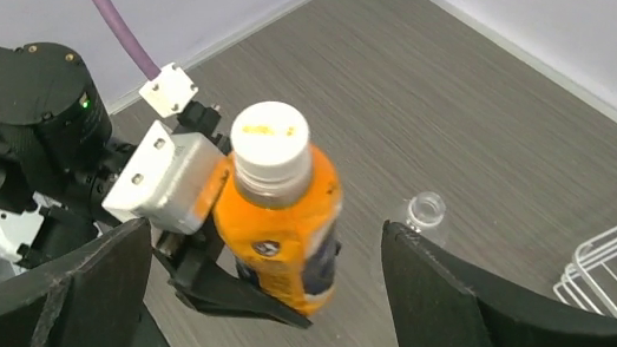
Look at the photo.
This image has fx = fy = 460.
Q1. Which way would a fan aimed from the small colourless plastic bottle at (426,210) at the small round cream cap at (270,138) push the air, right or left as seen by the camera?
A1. left

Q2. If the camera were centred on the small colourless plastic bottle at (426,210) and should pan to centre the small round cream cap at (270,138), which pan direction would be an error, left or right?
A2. right

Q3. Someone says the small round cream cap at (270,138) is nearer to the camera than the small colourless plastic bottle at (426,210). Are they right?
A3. yes

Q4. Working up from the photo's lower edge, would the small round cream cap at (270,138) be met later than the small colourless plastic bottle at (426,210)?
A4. yes

